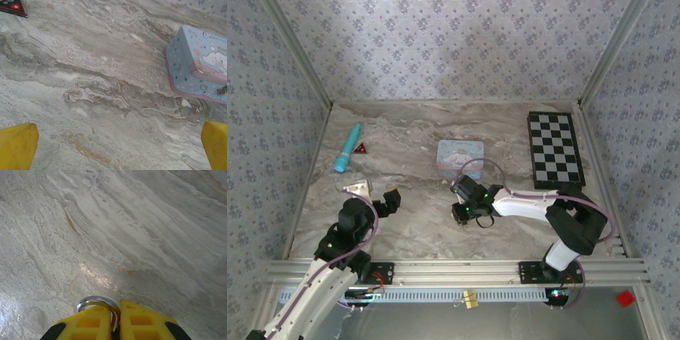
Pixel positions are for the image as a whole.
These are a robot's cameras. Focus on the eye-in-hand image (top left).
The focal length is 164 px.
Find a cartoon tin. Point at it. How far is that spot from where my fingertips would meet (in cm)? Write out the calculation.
Where the fingertips would meet: at (119, 131), depth ≈ 9.3 cm
Cartoon tin: at (208, 66), depth ≈ 28.2 cm
Forward = object depth − fingertip depth = 28.2 − 9.3 = 18.9 cm
Right of the fingertips ≈ 15.8 cm
Down from the fingertips ≈ -4.2 cm
Straight-line distance = √(forward² + right² + down²) = √(18.9² + 15.8² + (-4.2)²) = 25.0 cm
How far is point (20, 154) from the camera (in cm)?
7.9
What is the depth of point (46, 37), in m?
0.295
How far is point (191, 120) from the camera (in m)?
0.296
